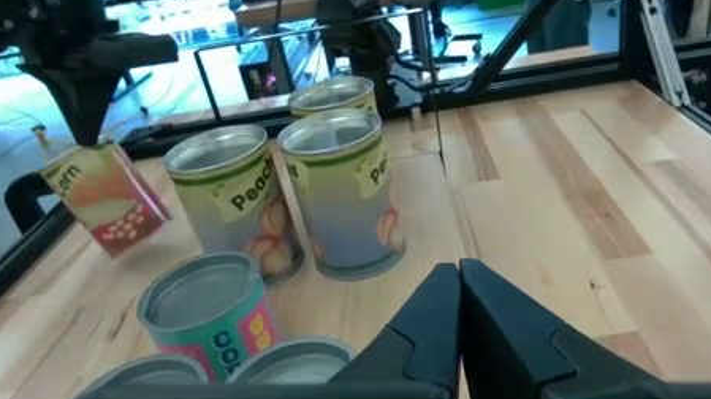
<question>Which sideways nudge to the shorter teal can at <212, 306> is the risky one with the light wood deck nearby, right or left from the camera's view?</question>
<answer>Right</answer>
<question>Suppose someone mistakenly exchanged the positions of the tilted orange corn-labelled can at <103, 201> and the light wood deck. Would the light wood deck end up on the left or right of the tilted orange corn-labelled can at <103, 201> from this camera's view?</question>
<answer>Left</answer>
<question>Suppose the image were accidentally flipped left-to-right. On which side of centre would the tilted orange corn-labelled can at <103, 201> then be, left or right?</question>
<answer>Right</answer>
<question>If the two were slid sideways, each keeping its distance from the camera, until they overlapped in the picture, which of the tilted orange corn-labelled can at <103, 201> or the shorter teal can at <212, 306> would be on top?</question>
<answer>The shorter teal can</answer>
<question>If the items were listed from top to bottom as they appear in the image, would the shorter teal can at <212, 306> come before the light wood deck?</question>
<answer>No</answer>
